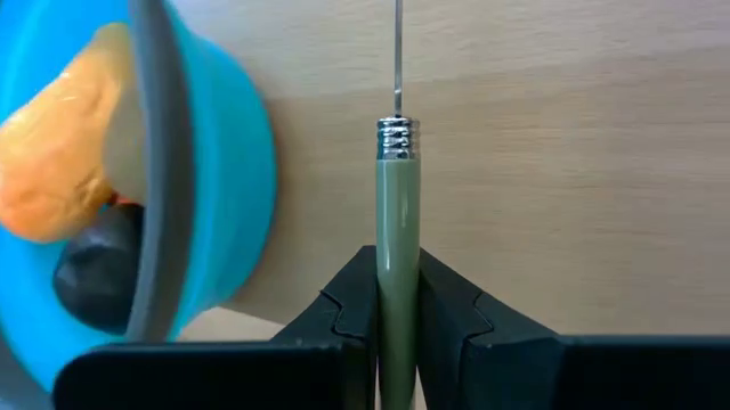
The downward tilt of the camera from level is 60°.
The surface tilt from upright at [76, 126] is 68°.
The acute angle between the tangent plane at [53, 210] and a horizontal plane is 32°.
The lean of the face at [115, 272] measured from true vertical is 58°.
